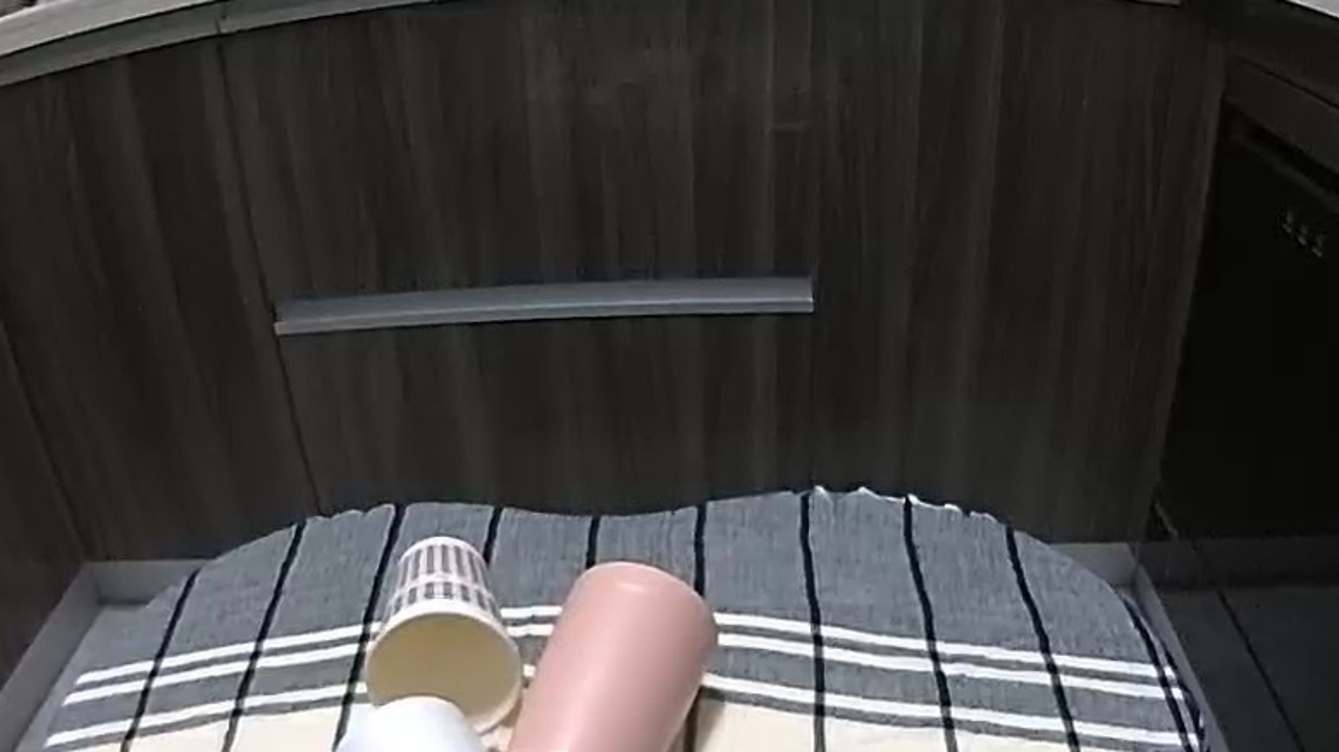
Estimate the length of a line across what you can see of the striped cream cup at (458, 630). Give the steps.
Physical size: about 6.5 cm
Edges: (382, 609), (516, 647)
Size in pixels = sqrt((516 - 382)^2 + (647 - 609)^2) = 139 px
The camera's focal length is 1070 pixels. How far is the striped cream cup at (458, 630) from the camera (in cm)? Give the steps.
Depth = focal length * physical size / size in pixels = 1070 * 6.5 / 139 = 50.0 cm
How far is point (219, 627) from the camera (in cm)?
55.8
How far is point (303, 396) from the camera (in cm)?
113.3
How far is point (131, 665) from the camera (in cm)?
53.1
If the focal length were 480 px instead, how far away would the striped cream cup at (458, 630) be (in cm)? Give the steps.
Depth = focal length * physical size / size in pixels = 480 * 6.5 / 139 = 22.4 cm
